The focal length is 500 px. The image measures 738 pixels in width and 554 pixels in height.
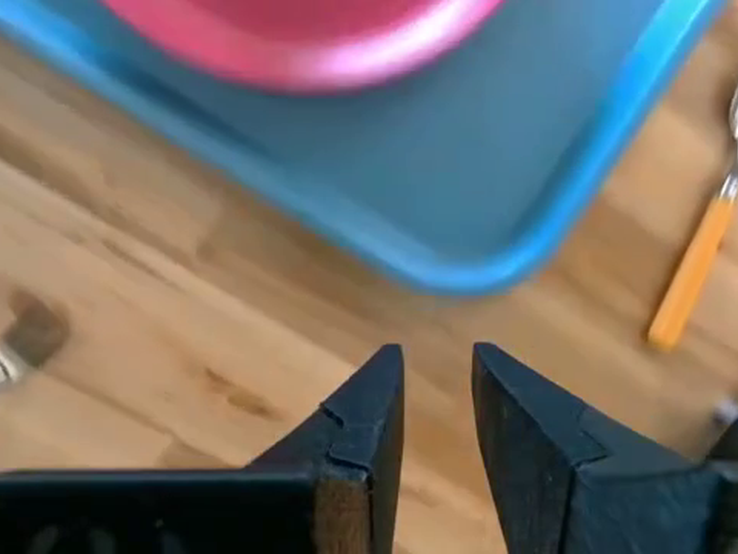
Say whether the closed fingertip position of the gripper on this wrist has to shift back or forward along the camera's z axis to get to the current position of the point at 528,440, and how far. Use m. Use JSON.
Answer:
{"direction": "back", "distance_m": 0.035}

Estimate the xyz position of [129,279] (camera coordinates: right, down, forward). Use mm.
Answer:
(-135, 1, 290)

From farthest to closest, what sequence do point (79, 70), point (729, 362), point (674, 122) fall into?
point (729, 362) → point (674, 122) → point (79, 70)

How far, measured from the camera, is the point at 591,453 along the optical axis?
2.39 inches

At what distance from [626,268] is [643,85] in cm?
10.4

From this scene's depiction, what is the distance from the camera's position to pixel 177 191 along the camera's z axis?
11.09 inches

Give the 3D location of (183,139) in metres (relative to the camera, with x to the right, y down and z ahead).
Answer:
(-0.093, -0.069, 0.257)

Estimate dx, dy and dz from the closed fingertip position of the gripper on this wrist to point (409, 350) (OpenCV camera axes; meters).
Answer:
(0.009, 0.025, 0.193)

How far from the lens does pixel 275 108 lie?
27.2 cm

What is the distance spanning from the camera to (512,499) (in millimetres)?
80

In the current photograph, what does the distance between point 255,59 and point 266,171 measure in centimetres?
5.6

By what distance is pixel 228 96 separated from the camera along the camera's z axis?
270 millimetres

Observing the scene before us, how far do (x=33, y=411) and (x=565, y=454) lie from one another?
1.092 feet

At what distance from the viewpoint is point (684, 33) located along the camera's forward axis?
250 mm

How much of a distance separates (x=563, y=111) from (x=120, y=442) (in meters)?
0.324

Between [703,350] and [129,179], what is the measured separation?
358 millimetres

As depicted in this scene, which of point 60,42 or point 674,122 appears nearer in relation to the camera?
point 60,42

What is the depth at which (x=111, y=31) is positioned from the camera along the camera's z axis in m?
0.263

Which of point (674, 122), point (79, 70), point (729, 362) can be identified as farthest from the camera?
point (729, 362)

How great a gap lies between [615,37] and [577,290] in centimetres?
14.3

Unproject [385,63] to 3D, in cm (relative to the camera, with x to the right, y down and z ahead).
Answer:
(0.8, -10.1, 23.7)

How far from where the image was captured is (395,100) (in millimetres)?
273

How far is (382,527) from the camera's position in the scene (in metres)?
0.067

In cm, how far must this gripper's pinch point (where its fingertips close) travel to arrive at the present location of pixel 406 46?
18.1

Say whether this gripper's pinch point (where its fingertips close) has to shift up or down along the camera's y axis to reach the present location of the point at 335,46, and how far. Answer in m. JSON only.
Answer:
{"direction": "up", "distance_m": 0.129}

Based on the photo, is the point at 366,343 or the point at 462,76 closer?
the point at 462,76
